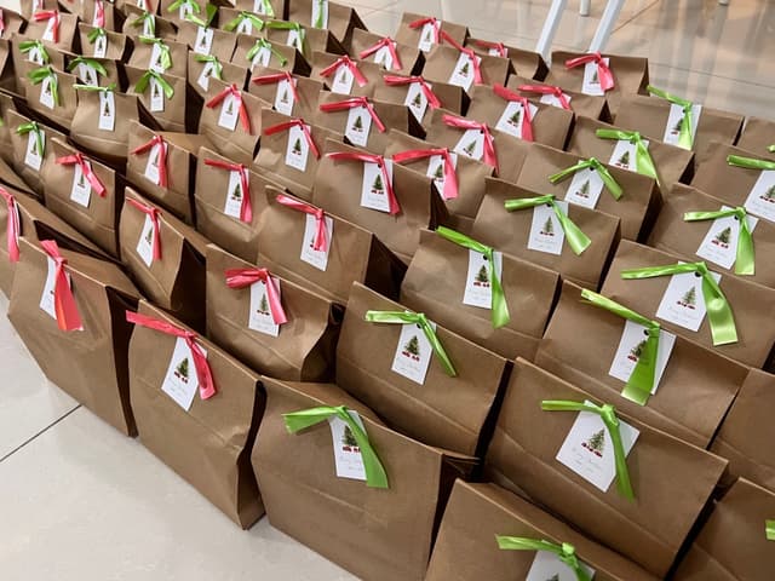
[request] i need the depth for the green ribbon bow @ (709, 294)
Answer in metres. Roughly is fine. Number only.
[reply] 1.02
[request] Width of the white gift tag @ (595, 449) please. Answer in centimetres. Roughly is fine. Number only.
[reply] 6
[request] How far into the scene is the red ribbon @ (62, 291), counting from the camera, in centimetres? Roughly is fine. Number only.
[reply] 116
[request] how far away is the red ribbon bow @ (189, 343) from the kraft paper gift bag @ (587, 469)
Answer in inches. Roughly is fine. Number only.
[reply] 17
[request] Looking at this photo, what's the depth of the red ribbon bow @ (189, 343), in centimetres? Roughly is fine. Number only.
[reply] 107
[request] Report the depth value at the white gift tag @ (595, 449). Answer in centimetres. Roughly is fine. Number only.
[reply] 94
